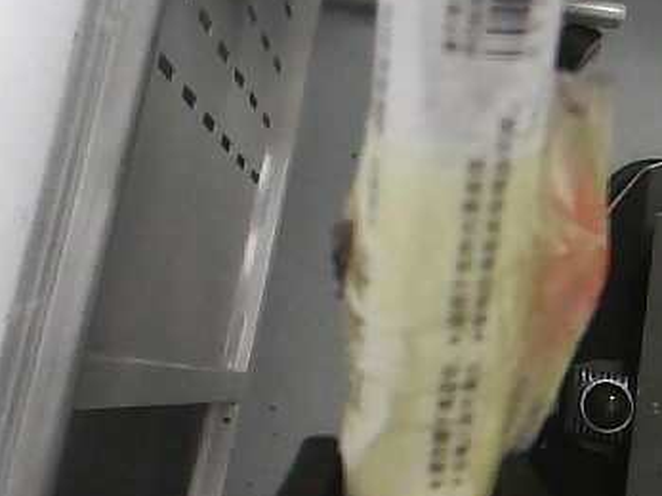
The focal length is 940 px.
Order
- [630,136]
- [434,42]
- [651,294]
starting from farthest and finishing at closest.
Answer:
[630,136]
[651,294]
[434,42]

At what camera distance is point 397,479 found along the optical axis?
9.6cm

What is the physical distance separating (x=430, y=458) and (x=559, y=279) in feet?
0.082

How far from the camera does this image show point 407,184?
0.277ft

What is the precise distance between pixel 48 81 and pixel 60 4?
1.9cm

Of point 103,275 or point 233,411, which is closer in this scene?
point 103,275

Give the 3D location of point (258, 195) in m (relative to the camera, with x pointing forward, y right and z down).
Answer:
(0.645, -0.049, -0.036)

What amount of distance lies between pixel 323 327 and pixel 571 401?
1.010ft

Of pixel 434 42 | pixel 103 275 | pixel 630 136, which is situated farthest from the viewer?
pixel 630 136

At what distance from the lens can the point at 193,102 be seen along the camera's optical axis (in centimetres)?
47.1

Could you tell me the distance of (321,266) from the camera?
1065 mm

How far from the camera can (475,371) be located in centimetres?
9.1

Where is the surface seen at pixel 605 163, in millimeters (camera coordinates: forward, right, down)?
(105, 31, -10)

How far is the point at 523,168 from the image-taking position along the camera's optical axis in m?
0.084

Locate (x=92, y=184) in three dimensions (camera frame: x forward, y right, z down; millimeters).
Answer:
(242, -59, -16)

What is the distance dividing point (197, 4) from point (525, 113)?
0.389m

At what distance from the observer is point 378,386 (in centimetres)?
9.4

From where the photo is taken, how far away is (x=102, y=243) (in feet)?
0.796

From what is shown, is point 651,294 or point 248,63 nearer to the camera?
point 248,63

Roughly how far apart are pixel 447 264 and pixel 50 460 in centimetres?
17.6

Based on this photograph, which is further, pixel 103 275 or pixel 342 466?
pixel 103 275

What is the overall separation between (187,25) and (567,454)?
1.975 ft

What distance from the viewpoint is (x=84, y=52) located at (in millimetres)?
243
